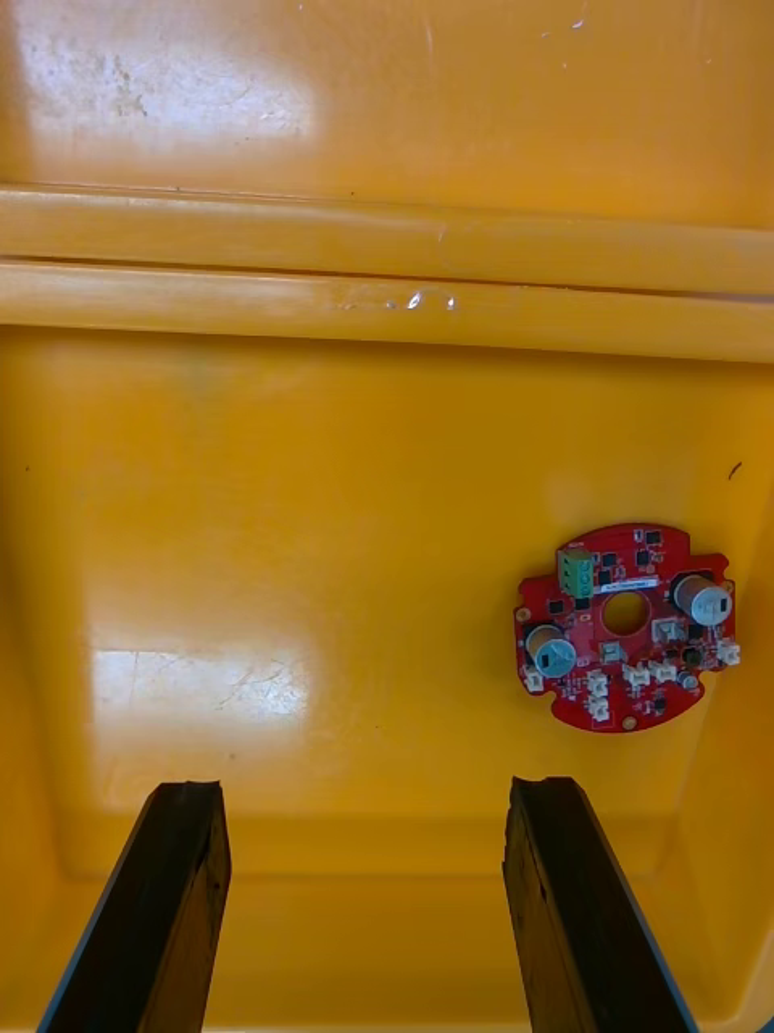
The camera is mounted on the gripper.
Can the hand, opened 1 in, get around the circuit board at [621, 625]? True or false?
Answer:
False.
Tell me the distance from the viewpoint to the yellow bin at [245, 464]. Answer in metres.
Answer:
Approx. 0.236 m.
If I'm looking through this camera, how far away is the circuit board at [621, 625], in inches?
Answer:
Approx. 10.3 in.
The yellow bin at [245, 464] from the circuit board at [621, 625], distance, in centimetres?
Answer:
Approx. 16.6 cm.
